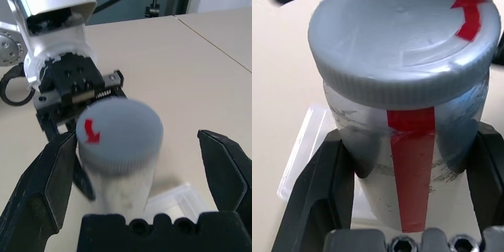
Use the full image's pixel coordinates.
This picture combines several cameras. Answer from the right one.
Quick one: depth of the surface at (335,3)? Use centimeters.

about 7.9 cm

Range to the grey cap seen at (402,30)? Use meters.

about 0.069 m

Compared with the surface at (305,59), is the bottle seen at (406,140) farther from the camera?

no

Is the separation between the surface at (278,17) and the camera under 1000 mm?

yes

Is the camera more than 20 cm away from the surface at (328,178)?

no

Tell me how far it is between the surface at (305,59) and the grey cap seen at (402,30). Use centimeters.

about 31.8 cm

